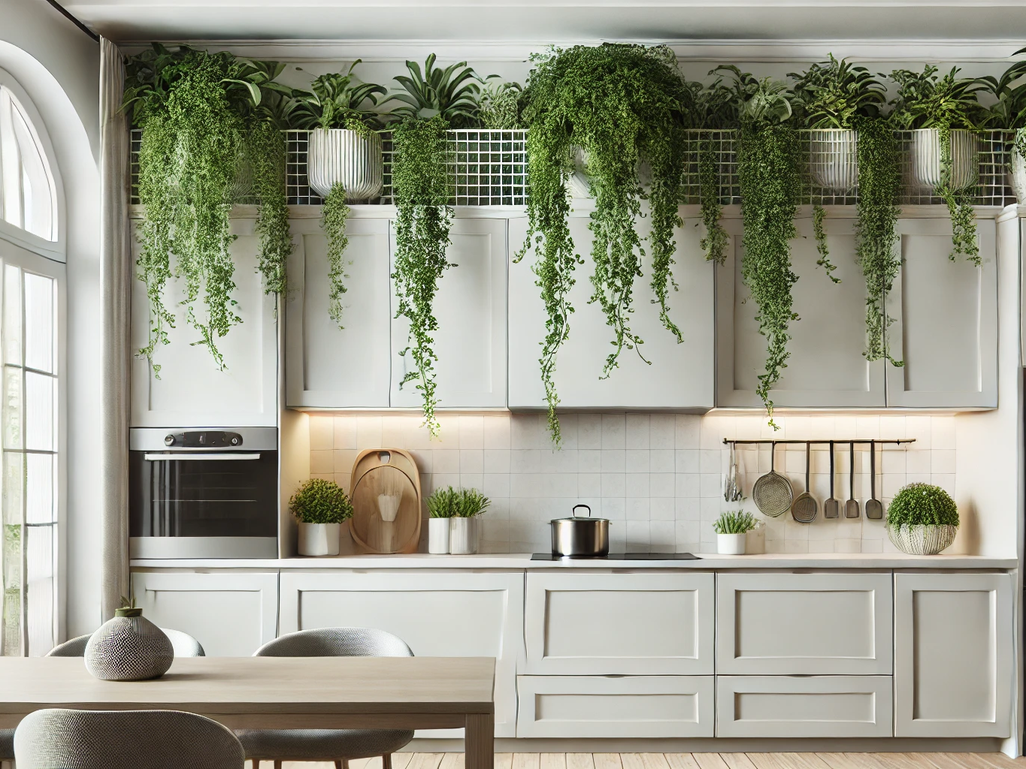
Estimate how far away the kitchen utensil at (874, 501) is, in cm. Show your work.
Edge pixels: (874, 442), (874, 520)
Physical size: about 32.0 cm
Size in pixels = 520 - 442 = 78 px
Focal length: about 1040 px
Distance from the camera = focal length * physical size / size in pixels = 1040 * 32.0 / 78 = 426.7 cm
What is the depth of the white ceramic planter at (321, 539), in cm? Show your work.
Edge pixels: (297, 539), (339, 539)
Physical size: about 15.9 cm
Size in pixels = 339 - 297 = 42 px
Distance from the camera = focal length * physical size / size in pixels = 1040 * 15.9 / 42 = 393.7 cm
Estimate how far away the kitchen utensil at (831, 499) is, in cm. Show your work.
Edge pixels: (831, 441), (831, 519)
Physical size: about 31.7 cm
Size in pixels = 519 - 441 = 78 px
Distance from the camera = focal length * physical size / size in pixels = 1040 * 31.7 / 78 = 422.7 cm
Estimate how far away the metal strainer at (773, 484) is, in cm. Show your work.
Edge pixels: (776, 442), (769, 516)
Physical size: about 30.6 cm
Size in pixels = sqrt((776 - 769)^2 + (516 - 442)^2) = 74 px
Distance from the camera = focal length * physical size / size in pixels = 1040 * 30.6 / 74 = 430.1 cm
